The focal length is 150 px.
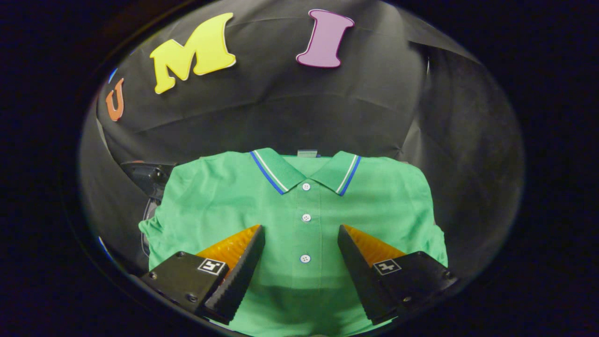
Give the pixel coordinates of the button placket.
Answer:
(306, 217)

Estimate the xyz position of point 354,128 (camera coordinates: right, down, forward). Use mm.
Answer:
(185, -174, 506)

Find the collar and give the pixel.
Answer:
[304, 171]

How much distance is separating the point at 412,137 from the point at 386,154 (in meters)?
0.136

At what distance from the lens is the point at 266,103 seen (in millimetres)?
427

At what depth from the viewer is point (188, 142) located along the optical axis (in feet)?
1.624

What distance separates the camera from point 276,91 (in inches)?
15.55

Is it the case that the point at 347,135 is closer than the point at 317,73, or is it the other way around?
the point at 317,73

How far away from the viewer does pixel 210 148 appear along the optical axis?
0.541 meters

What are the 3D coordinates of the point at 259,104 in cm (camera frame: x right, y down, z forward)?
(-14.1, -24.2, 42.3)

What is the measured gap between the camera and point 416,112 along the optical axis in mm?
364

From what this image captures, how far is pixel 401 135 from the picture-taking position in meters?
0.455

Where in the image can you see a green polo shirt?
[234,206]

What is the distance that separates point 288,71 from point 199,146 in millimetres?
486

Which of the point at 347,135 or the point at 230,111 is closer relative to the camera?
the point at 230,111

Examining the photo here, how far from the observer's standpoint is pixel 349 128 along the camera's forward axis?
51.0 centimetres

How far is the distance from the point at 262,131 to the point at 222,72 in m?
0.292

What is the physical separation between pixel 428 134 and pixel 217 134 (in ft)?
2.467

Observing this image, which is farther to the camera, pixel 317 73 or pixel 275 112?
pixel 275 112

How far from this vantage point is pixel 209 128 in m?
0.460
